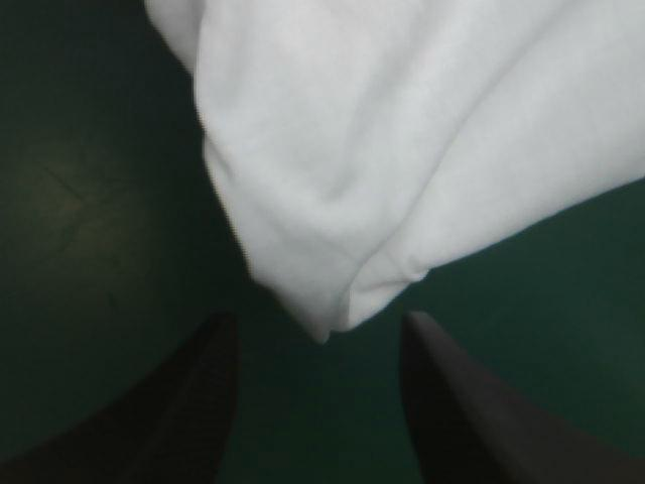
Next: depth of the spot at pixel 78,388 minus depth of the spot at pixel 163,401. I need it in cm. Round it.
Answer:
10
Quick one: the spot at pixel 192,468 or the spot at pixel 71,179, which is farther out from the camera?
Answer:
spot at pixel 71,179
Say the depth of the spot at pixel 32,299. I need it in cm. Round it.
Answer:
17
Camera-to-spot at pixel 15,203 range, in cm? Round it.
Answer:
16
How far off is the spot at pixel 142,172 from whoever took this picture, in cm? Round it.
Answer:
16
